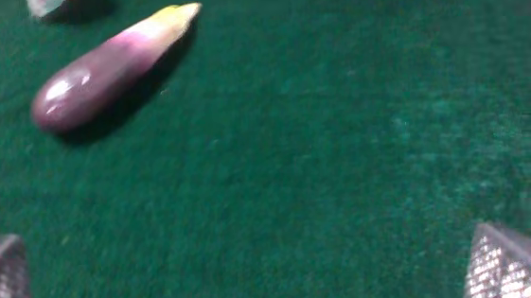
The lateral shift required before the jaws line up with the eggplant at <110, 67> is 3.9 inches to the left.
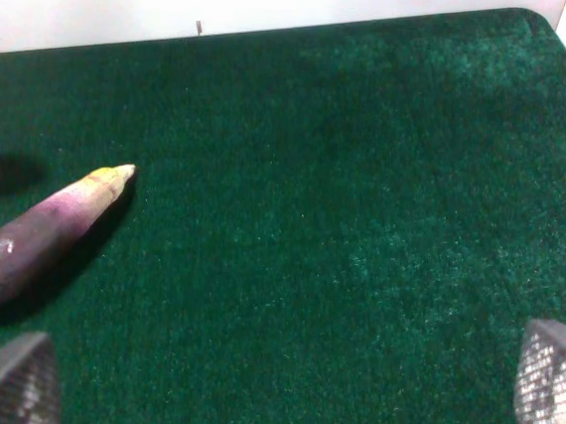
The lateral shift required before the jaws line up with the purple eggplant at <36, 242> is 6.8 inches to the left.
